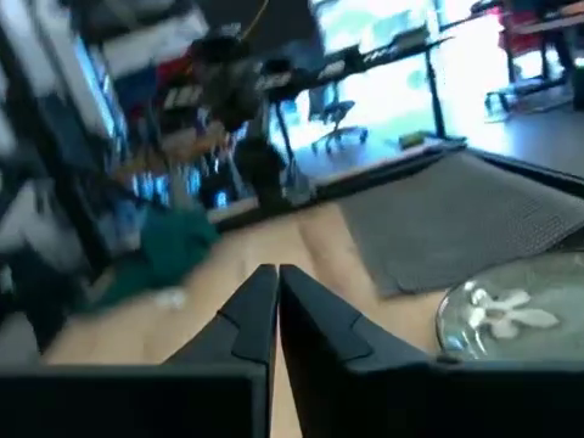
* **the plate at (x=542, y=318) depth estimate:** 31.3 cm
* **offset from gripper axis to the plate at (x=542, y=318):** 22.3 cm to the right, 12.8 cm down
